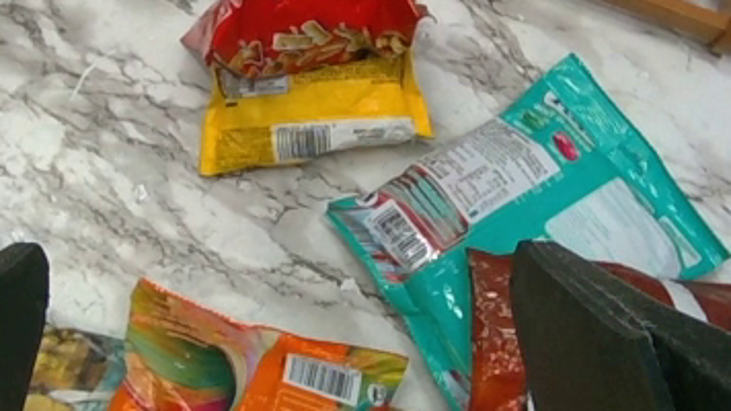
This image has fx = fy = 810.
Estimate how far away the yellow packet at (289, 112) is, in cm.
43.8
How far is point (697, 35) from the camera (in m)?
0.475
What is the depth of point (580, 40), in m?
0.483
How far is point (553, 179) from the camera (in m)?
0.412
